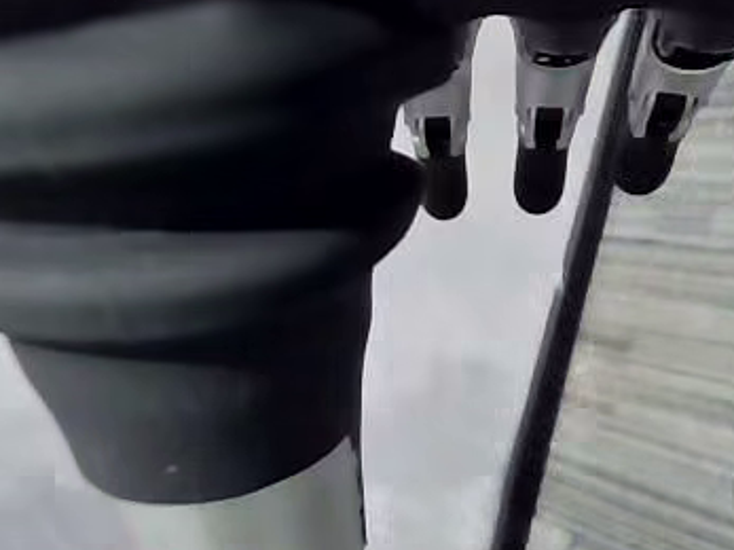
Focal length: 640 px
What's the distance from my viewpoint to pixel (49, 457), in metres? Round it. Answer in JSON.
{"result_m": 0.38}
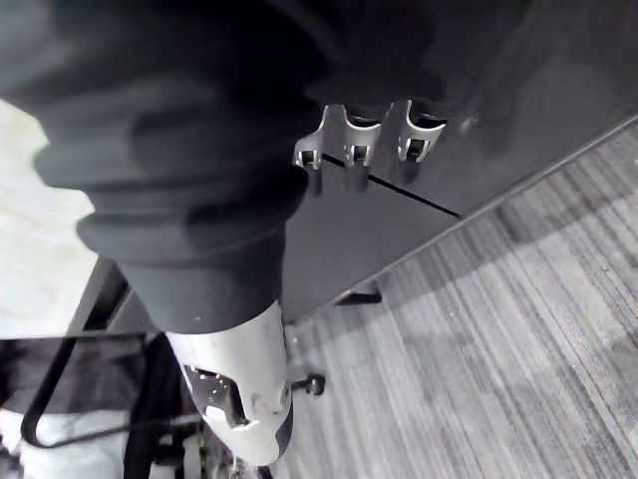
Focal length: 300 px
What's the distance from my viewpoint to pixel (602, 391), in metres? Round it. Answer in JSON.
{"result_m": 0.50}
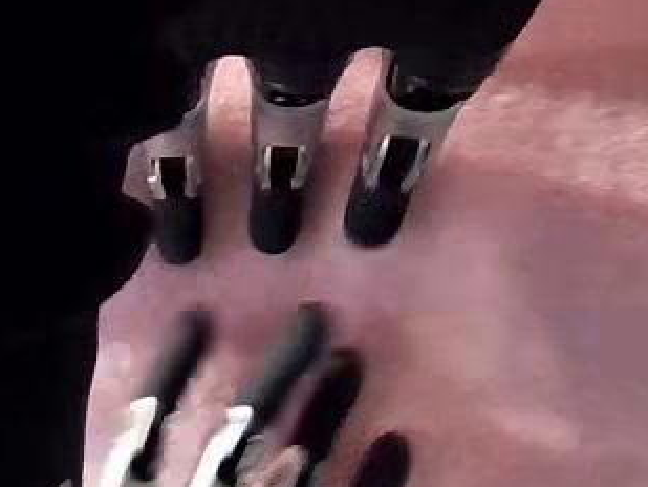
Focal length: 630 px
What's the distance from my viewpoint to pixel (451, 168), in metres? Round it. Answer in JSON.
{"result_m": 0.19}
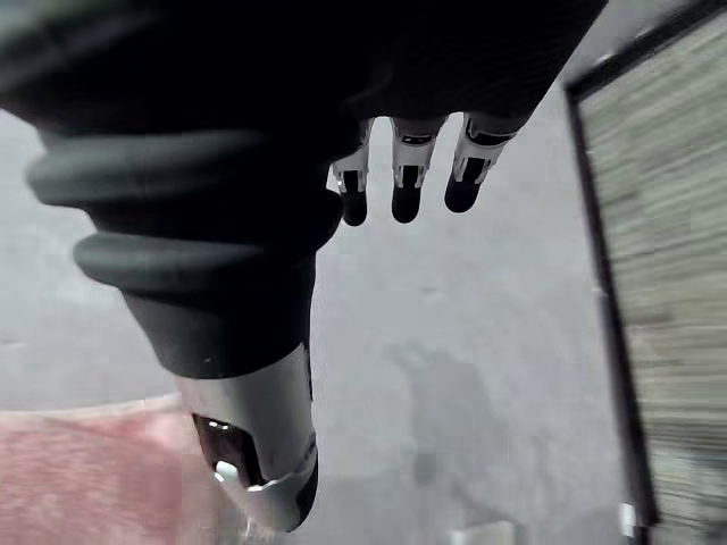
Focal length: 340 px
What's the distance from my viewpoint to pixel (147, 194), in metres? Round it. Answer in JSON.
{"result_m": 0.04}
